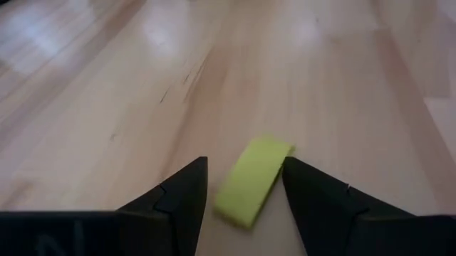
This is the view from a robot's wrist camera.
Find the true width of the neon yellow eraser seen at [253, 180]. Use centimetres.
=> 2.1 cm
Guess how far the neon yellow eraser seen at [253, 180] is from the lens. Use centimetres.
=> 10.7 cm
